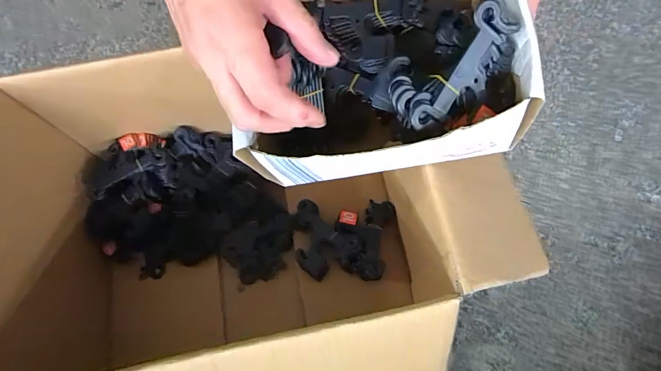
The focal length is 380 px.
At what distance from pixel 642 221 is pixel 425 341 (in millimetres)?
690

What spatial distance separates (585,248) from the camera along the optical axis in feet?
2.41

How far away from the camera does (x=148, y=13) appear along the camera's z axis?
3.416 feet

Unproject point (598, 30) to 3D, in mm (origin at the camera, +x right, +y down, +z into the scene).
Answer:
(655, -379, 879)

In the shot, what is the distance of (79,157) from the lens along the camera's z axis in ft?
1.76

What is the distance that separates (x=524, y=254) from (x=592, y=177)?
0.57 meters

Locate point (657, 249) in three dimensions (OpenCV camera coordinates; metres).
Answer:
(0.680, 0.134, 0.741)

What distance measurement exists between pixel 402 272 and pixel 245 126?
377mm

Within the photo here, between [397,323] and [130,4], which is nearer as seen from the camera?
[397,323]

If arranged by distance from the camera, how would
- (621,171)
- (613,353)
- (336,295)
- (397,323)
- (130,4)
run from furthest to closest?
(130,4)
(621,171)
(613,353)
(336,295)
(397,323)

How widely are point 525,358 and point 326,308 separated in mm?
445

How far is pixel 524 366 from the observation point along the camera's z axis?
2.243ft

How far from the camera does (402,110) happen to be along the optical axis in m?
0.29

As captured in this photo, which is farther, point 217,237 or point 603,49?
point 603,49

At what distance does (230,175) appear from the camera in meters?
0.53

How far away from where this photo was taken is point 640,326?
2.263 ft

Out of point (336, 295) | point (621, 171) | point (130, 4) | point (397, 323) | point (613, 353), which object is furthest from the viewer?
point (130, 4)

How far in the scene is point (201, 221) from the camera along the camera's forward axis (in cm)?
54.5

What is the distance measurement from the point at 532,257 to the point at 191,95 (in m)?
0.51

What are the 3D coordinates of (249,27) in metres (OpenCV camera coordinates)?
(-0.041, -0.081, 0.196)

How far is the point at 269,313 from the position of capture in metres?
0.52

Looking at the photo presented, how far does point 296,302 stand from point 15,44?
108.1 cm

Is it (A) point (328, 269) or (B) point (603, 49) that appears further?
(B) point (603, 49)
